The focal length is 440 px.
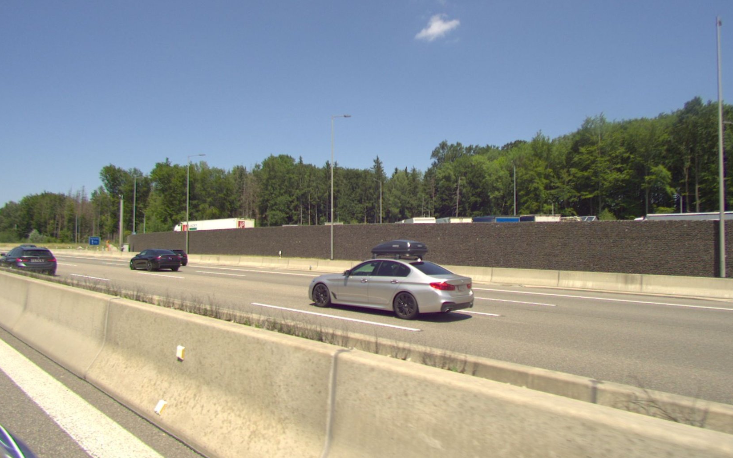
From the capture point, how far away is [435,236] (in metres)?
30.8

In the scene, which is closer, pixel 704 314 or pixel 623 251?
pixel 704 314

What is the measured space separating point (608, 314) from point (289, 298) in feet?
31.8

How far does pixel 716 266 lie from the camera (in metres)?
20.6

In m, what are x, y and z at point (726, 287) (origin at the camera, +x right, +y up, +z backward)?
(14.13, -2.25, -17.39)

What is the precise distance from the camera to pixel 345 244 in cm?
3662

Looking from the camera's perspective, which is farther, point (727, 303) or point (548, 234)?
point (548, 234)

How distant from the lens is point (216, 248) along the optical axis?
50.2 metres

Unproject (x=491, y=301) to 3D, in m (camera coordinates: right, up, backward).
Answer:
(2.55, -1.45, -9.10)

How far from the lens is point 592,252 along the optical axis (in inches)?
948

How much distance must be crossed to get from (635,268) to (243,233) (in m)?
35.8

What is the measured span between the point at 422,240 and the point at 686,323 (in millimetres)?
20901

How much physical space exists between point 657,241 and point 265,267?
27.8 metres

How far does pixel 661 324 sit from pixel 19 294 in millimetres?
13388

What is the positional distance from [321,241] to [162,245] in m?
31.2

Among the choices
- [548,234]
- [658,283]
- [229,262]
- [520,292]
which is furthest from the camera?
[229,262]

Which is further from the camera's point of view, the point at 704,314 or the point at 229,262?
the point at 229,262

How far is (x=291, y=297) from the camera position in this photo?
15672mm

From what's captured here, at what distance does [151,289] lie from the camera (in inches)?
699

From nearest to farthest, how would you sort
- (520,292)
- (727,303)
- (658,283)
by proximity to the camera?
(520,292), (727,303), (658,283)

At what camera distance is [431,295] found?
33.3 ft

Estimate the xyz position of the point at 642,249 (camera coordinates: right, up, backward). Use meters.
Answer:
(14.07, -0.99, -22.58)

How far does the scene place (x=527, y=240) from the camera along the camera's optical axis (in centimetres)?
2658
